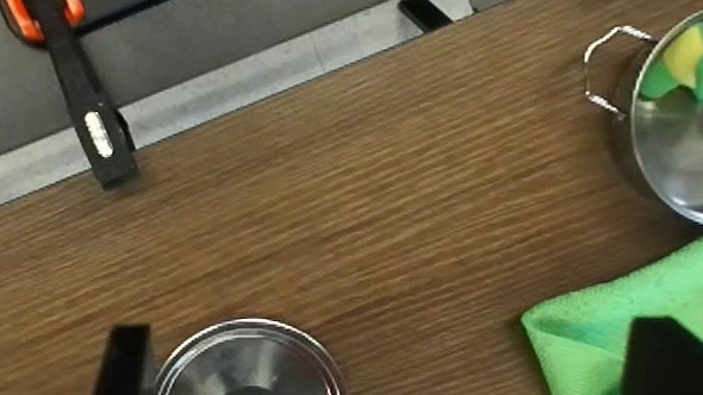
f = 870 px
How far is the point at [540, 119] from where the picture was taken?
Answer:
41.0 centimetres, roughly.
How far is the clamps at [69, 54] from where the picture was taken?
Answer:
33.3 centimetres, roughly.
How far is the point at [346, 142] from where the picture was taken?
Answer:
39.7 centimetres, roughly.
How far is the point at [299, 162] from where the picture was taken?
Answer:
39.4 centimetres, roughly.
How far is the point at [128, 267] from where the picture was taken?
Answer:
38.5 centimetres, roughly.
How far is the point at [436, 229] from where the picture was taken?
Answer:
40.5 centimetres, roughly.
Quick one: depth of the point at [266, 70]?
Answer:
Around 65.9 centimetres.
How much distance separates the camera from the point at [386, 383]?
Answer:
It's about 40.5 centimetres away.
